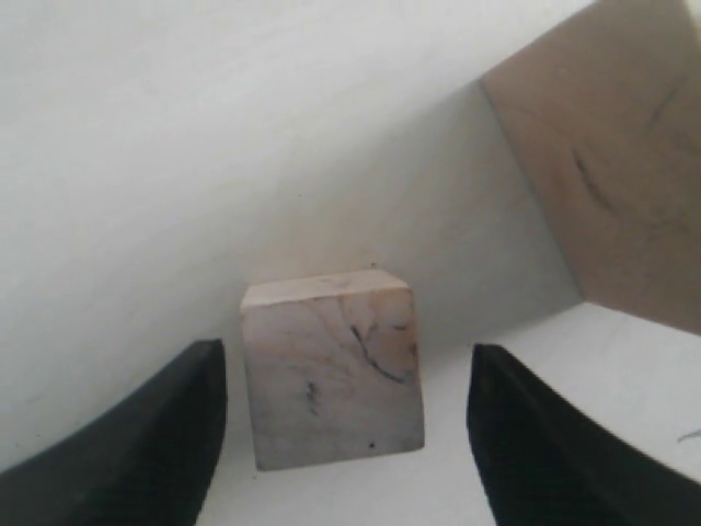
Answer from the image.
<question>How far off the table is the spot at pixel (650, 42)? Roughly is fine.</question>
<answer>3 inches</answer>
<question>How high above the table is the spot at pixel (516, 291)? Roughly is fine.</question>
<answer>0 inches</answer>
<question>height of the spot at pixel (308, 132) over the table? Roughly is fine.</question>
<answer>0 inches</answer>
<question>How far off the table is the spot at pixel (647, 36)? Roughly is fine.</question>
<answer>3 inches</answer>
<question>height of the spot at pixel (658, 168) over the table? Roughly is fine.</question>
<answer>2 inches</answer>
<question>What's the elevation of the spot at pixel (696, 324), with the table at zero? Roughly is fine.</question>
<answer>2 inches</answer>
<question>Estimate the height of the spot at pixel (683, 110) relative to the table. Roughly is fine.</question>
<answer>3 inches</answer>
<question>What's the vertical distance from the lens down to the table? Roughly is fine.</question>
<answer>6 inches</answer>
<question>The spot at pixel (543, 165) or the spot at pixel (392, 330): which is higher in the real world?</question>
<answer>the spot at pixel (392, 330)</answer>
